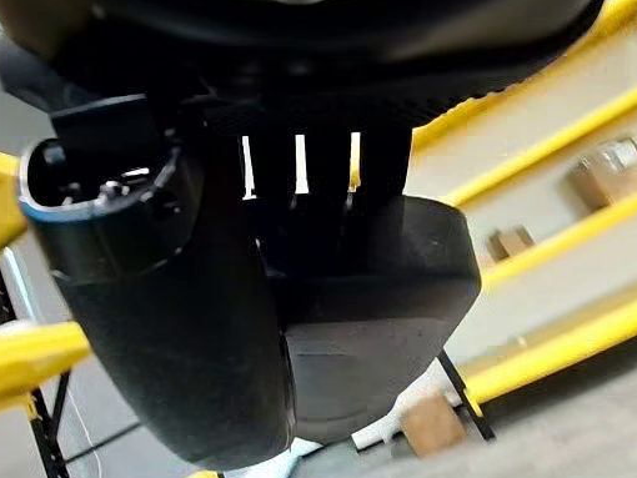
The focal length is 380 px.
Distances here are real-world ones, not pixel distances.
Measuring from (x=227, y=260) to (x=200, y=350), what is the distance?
0.069ft

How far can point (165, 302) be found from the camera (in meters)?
0.069

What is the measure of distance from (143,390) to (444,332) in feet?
0.258

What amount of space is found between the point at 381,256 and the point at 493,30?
58mm

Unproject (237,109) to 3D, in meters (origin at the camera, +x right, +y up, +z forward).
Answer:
(-0.014, 0.022, 0.061)

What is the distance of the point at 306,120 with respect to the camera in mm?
65

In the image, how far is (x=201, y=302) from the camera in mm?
71

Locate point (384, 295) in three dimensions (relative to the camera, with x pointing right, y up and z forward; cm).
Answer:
(1.6, -1.4, 9.5)

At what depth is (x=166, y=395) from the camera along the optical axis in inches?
3.31

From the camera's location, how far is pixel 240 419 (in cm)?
9.5

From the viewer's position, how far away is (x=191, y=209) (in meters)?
0.062

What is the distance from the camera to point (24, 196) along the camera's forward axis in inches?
2.23

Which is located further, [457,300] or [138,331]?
[457,300]

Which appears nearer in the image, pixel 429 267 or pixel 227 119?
pixel 227 119

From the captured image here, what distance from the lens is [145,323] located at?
0.232 feet

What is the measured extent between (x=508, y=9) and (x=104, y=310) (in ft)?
0.257

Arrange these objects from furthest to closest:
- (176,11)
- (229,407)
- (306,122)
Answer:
(229,407)
(306,122)
(176,11)
